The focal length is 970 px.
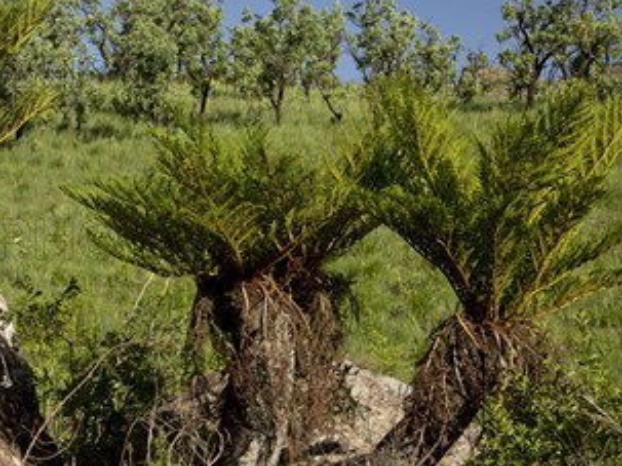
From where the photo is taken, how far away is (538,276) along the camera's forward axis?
503cm

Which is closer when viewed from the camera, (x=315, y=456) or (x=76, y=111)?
(x=315, y=456)

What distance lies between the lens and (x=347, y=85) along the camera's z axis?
105 ft

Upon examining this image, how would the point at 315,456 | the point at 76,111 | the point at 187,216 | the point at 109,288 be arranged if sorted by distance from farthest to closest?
the point at 76,111 > the point at 109,288 > the point at 315,456 > the point at 187,216

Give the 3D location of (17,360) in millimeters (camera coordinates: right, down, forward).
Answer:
(-1929, 834, 6162)

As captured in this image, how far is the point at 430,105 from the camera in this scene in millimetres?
5132

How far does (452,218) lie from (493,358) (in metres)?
0.78

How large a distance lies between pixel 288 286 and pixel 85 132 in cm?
1807

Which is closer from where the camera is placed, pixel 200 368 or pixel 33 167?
pixel 200 368

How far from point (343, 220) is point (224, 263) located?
0.68 meters

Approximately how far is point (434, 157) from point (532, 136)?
53 centimetres

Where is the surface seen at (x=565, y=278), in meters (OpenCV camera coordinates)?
(1.32, 0.24, 5.23)

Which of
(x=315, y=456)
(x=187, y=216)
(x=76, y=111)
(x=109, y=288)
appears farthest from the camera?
(x=76, y=111)

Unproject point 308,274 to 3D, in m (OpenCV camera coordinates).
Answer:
(-0.01, 0.23, 5.47)

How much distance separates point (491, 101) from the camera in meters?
29.3

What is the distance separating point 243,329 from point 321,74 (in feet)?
70.9

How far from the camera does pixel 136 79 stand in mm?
25419

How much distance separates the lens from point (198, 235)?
4.98 metres

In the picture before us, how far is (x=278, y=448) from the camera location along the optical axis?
537cm

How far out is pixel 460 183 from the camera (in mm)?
5165

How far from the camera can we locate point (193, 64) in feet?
87.9

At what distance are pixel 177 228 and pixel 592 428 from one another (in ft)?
7.66

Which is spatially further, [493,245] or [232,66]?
[232,66]
